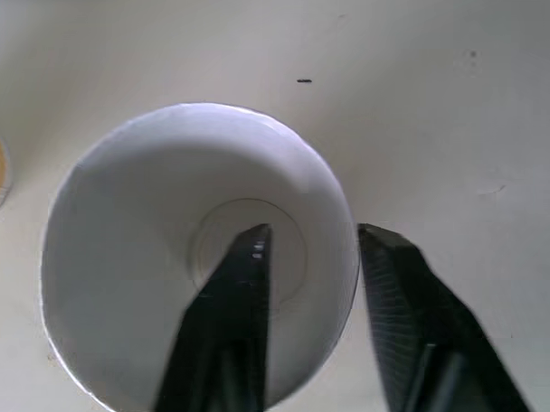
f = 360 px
Question: What's the depth of the point at (68,263) in this frame?
1. 84 mm
2. 49 mm
Answer: 1

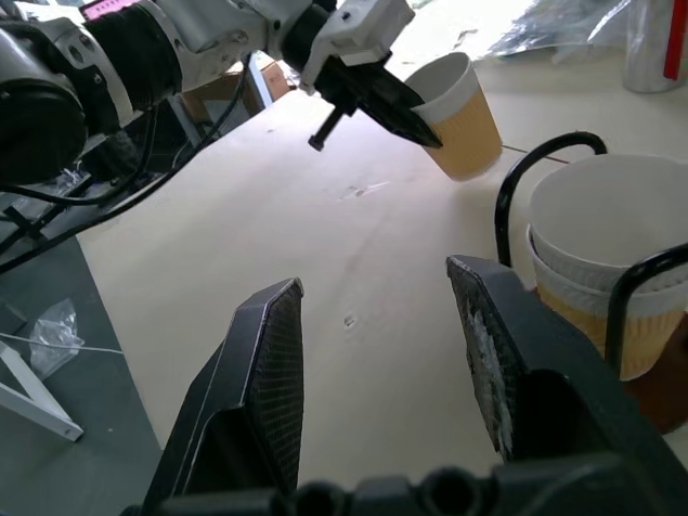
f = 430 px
Question: What's the depth of the point at (334,274) in this frame?
1. 597 mm
2. 371 mm
Answer: 2

